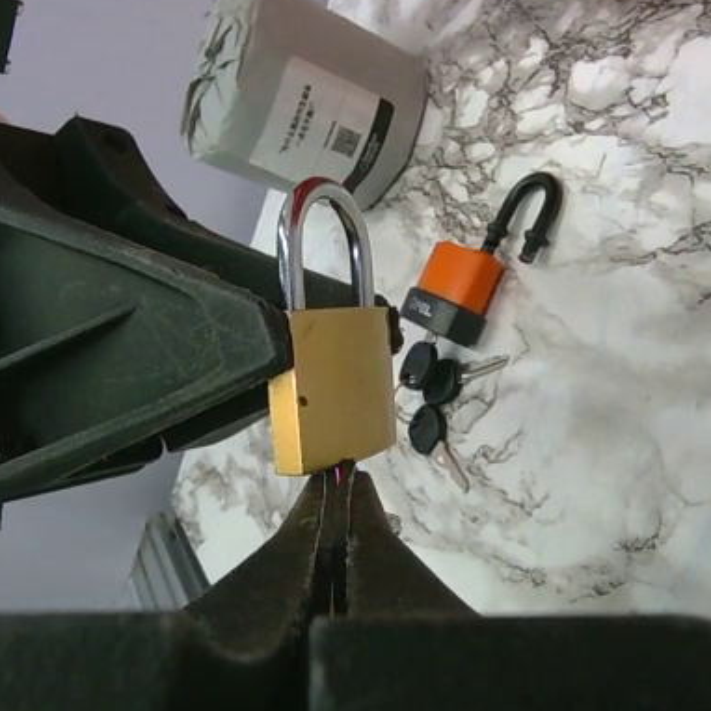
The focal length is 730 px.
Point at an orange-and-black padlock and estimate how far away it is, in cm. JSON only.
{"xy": [449, 304], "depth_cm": 32.8}
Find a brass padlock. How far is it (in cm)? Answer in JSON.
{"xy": [334, 402], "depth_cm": 14.4}
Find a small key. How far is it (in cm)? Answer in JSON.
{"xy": [429, 427], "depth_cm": 34.8}
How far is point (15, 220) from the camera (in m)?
0.15
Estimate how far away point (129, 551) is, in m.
0.73
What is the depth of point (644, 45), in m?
0.29
